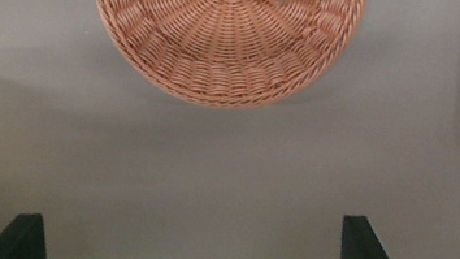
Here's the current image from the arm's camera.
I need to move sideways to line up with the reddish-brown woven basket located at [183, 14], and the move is 1.8 inches to the left.
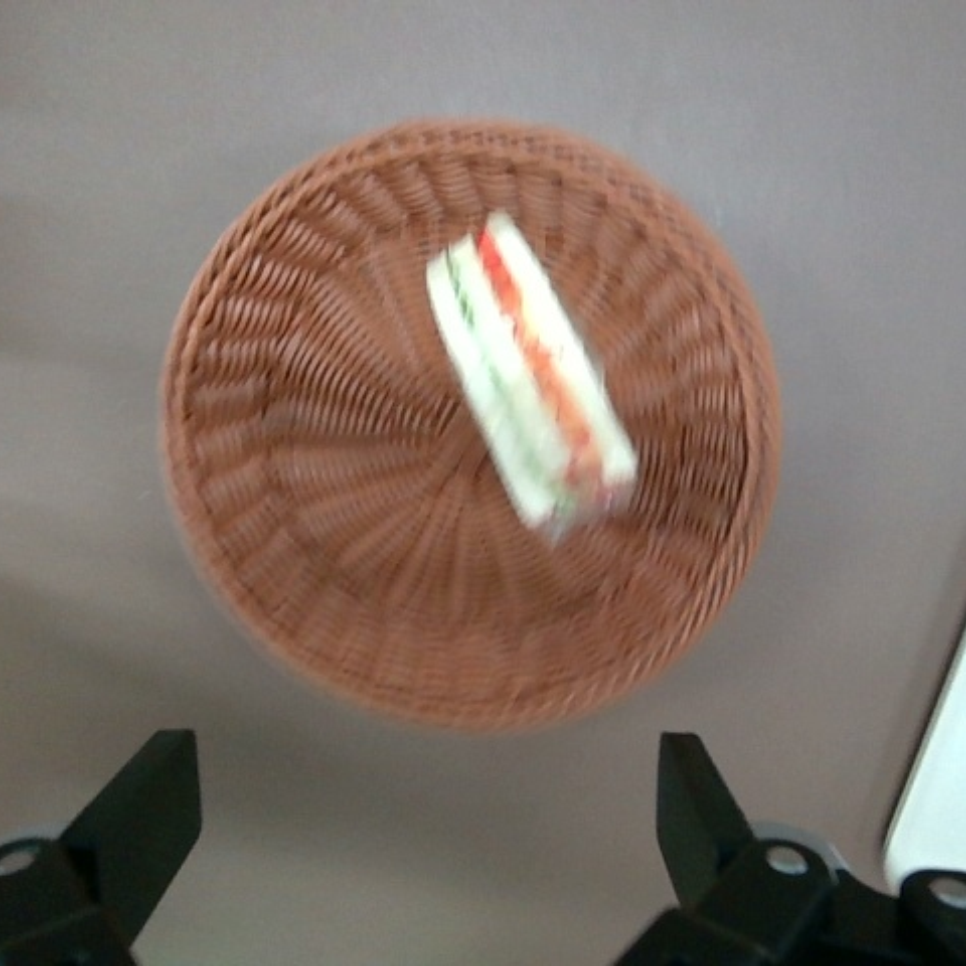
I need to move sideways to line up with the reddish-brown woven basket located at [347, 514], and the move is 2.6 inches to the left.
